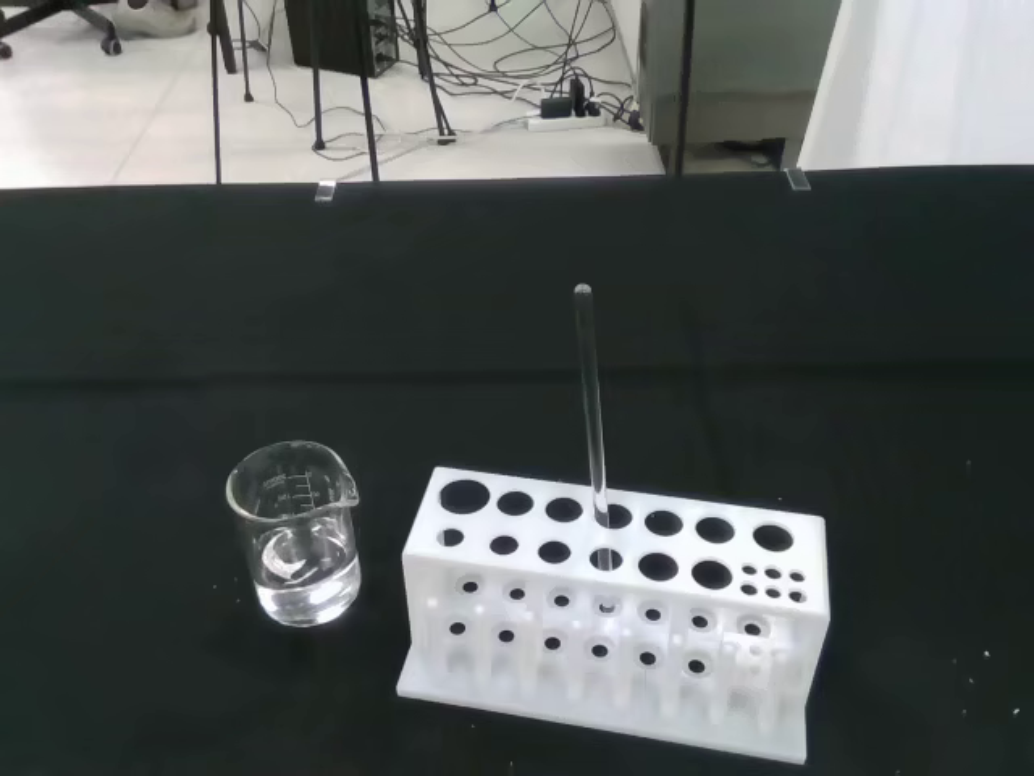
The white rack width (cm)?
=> 13.3 centimeters.
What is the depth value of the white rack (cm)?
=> 54.1 centimeters.
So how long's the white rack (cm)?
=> 22.7 centimeters.
